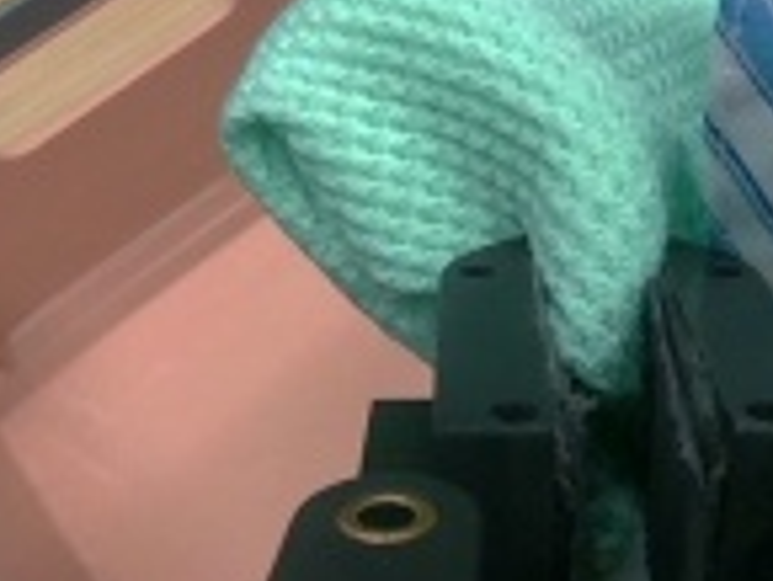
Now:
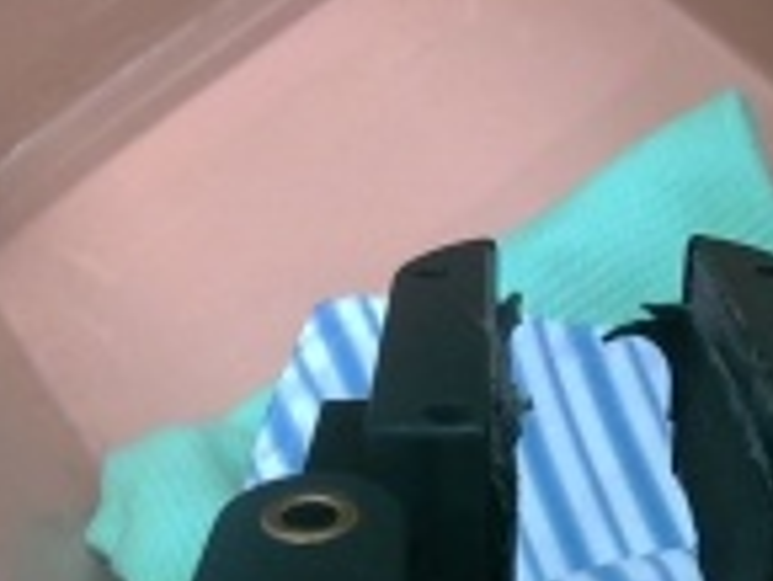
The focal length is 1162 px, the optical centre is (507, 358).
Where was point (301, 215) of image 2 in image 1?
[279, 377]
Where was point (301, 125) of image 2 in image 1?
[279, 297]
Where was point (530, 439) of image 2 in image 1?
out of view
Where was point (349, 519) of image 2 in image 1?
on the gripper
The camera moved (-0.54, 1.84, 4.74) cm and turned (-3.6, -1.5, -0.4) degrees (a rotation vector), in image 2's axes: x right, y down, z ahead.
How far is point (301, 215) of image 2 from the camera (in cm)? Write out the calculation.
Same point in image 1: (279, 377)
Lens distortion: small
Without the rotation = (279, 377) rotated by (3.6, 1.5, 0.4) degrees = (310, 303)
Disparity in y = 303 - 215 = 88 px
Pixels from centre = 303 - 358 = -55 px
Depth = (focal length · move down - pixels from centre · move ahead) / disparity = (1162 · 1.84 - (-55) · 4.74) / 88 = (2138.08 - (-260.7)) / 88 = 2398.78 / 88 = 27.3 cm
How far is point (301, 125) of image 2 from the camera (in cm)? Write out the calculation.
Same point in image 1: (279, 297)
Lens distortion: small
Without the rotation = (279, 297) rotated by (3.6, 1.5, 0.4) degrees = (310, 222)
Disparity in y = 222 - 125 = 97 px
Pixels from centre = 222 - 358 = -136 px
Depth = (focal length · move down - pixels from centre · move ahead) / disparity = (1162 · 1.84 - (-136) · 4.74) / 97 = (2138.08 - (-644.64)) / 97 = 2782.72 / 97 = 28.7 cm
